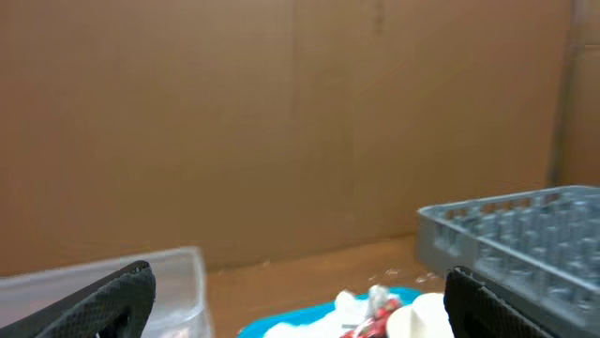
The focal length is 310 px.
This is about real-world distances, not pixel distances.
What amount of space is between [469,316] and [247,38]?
594mm

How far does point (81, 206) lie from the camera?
549 millimetres

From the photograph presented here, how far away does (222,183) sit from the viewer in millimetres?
615

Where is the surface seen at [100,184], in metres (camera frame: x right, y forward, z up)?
(-0.367, 0.552, -0.026)

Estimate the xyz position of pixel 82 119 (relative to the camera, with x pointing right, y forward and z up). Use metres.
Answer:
(-0.381, 0.526, 0.088)

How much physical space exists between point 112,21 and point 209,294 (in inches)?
19.90

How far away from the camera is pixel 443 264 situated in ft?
1.864

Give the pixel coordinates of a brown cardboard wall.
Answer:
(282, 123)

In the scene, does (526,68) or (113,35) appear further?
(526,68)

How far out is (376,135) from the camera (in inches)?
27.46

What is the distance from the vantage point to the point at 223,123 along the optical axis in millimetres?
594

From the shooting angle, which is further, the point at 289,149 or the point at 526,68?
the point at 526,68

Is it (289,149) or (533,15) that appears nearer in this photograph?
(289,149)

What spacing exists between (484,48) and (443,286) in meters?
0.581

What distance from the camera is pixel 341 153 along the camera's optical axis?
0.679 metres

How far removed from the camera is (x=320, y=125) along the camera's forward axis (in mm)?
653

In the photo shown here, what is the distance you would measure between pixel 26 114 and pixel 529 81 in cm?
111.8

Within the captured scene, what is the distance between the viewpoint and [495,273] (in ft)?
1.551
